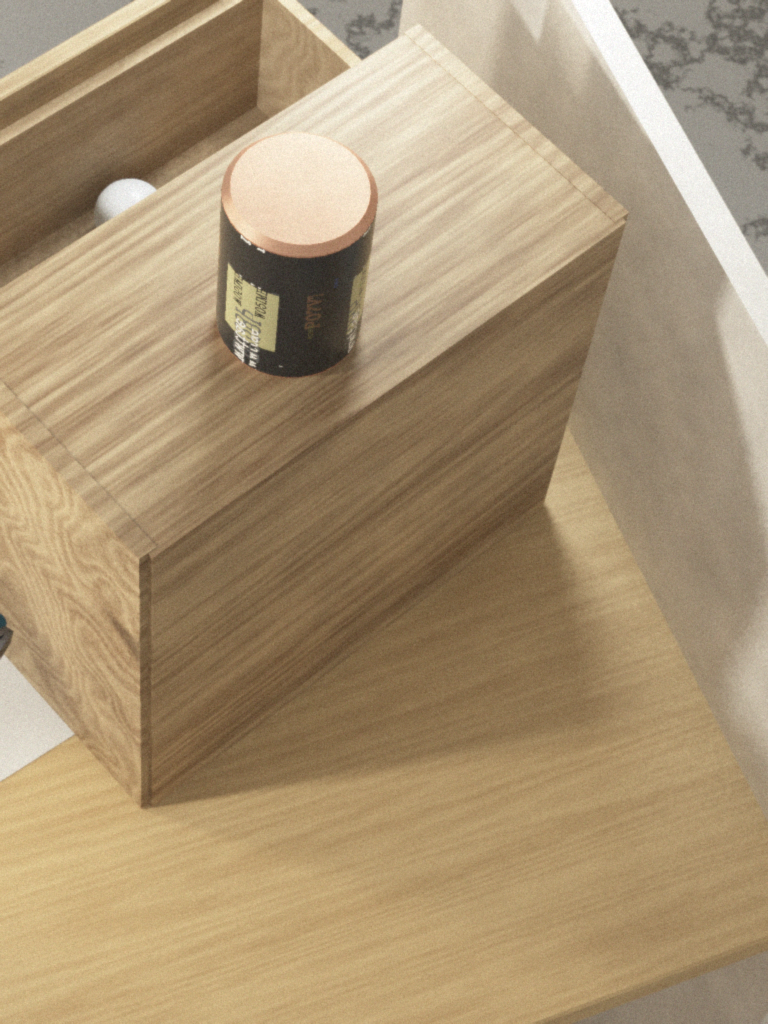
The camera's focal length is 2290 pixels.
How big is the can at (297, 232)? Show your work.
Physical span ≈ 12.6 cm
Edge pixels: (289, 377), (303, 132)
Apparent span = √((303 − 289)² + (377 − 132)²) = 245 px
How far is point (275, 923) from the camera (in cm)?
132.8
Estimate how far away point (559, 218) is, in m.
1.22
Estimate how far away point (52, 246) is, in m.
1.36
